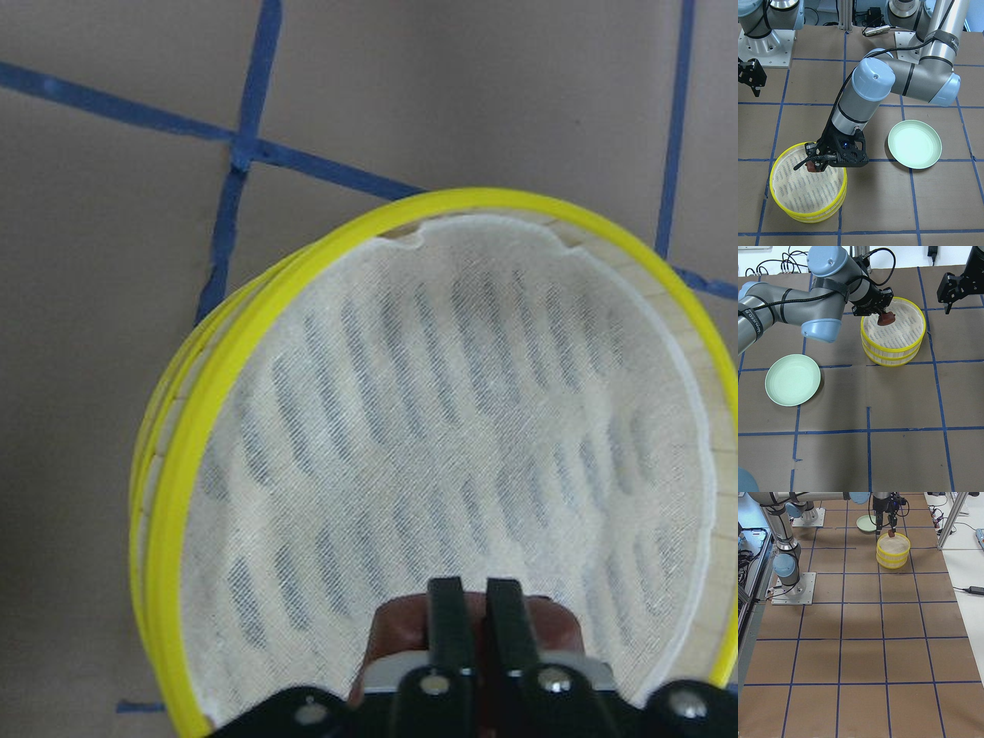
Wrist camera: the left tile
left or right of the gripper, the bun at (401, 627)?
Left.
